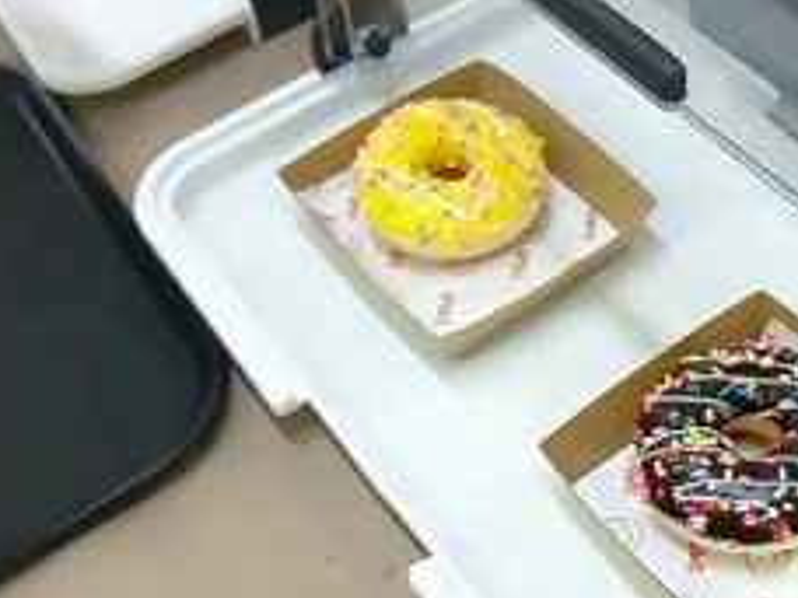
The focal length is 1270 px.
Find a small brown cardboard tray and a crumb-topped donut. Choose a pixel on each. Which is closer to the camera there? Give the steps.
Small brown cardboard tray: at (463, 305), depth: about 58.5 cm
Crumb-topped donut: at (750, 431), depth: about 49.6 cm
Comparison: 49.6 < 58.5
Closer to the camera: crumb-topped donut
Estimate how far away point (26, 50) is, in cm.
71.4
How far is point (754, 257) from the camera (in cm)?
59.7
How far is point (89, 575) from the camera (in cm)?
51.3
